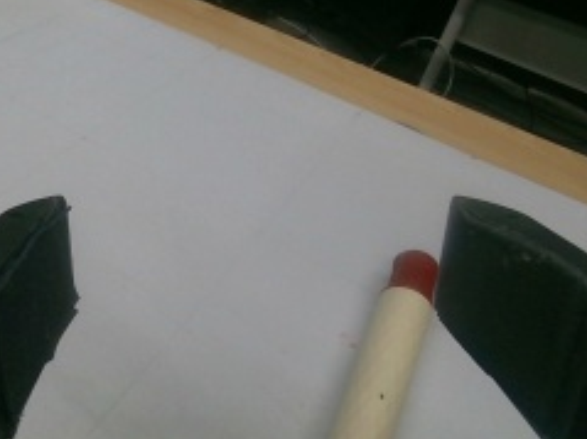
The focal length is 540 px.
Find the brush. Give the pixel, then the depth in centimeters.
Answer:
(374, 386), 21.0 centimeters

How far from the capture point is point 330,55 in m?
0.473

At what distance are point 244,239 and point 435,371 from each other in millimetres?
106

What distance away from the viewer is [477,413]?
23.3 cm

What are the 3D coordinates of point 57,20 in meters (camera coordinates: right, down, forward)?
(-0.181, -0.154, 0.387)

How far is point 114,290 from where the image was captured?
231mm

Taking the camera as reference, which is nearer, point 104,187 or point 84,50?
point 104,187

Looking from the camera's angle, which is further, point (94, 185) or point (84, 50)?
point (84, 50)

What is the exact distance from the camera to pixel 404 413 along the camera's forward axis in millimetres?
225

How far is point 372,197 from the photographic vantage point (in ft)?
1.043

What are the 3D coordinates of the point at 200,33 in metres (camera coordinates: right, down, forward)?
(-0.080, -0.160, 0.448)

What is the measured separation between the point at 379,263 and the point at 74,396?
159 mm

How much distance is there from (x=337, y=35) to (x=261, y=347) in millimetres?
1772

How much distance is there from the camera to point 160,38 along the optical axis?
39.8 centimetres

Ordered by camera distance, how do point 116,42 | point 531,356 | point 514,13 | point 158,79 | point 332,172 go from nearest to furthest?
point 531,356 → point 332,172 → point 158,79 → point 116,42 → point 514,13

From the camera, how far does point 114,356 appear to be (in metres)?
0.209

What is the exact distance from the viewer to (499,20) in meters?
1.524

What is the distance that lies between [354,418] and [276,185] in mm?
143
